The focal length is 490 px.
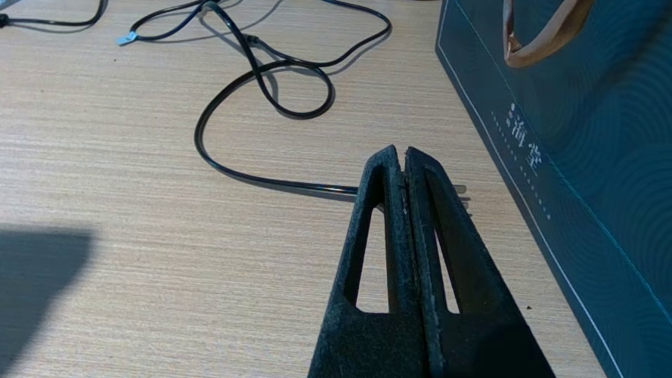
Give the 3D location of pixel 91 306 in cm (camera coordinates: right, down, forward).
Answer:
(-12.4, 6.0, 25.7)

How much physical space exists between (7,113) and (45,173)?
80mm

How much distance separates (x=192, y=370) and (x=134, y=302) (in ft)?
0.169

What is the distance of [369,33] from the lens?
0.424m

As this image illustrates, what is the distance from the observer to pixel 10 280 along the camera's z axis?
26.9cm

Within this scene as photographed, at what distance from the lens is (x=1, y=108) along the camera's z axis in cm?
36.8

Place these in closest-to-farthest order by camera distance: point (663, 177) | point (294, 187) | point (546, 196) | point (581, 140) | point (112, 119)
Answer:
point (663, 177), point (581, 140), point (546, 196), point (294, 187), point (112, 119)

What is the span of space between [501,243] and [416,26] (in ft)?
0.766

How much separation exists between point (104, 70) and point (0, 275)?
18.8cm

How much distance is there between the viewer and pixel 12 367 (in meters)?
0.238

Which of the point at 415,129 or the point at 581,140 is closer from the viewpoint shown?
the point at 581,140

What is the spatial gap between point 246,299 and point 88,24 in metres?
0.326

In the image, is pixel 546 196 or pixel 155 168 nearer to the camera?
pixel 546 196

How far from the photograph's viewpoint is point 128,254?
10.97 inches

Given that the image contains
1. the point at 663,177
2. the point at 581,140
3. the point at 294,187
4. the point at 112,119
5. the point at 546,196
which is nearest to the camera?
the point at 663,177

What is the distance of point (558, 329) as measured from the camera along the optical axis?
0.787ft

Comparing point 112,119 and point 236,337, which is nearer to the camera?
point 236,337

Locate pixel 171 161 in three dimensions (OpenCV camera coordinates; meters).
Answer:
(-0.107, -0.018, 0.326)

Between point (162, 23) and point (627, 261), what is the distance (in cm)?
40.9

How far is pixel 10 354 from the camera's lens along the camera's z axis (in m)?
0.242

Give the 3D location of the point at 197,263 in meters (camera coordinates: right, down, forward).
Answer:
(-0.075, 0.040, 0.273)

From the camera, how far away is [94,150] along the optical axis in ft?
1.100

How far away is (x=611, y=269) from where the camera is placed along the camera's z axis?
0.209 m
